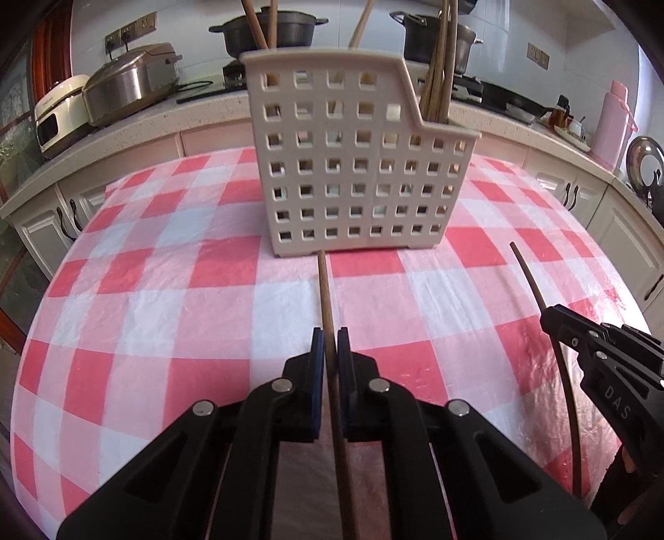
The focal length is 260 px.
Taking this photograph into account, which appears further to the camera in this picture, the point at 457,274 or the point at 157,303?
the point at 457,274

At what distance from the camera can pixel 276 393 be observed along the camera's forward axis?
71 mm

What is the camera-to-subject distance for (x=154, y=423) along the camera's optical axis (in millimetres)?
106

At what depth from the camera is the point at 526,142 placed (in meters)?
0.383

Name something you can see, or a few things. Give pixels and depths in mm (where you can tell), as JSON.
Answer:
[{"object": "pink flask", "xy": [612, 121]}, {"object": "beige perforated utensil basket", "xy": [356, 165], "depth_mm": 149}, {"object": "brown wooden chopstick", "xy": [326, 299], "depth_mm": 162}]

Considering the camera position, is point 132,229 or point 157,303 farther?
point 132,229

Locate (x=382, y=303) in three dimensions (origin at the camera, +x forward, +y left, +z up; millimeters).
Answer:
(173, -35, -21)

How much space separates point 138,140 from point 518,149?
764mm

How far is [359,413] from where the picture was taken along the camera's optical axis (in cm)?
6.7

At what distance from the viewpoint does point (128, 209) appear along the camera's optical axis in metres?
0.264

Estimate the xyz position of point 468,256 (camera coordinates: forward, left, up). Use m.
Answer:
(0.209, -0.125, 0.015)

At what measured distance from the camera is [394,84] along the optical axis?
0.108m

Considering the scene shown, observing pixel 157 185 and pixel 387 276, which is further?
pixel 157 185

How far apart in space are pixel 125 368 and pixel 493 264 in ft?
1.028

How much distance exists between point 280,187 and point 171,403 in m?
0.151

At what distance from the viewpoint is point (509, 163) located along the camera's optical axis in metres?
0.424

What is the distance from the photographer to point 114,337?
141 millimetres

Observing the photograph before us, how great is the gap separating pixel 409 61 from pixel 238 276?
71.4 cm
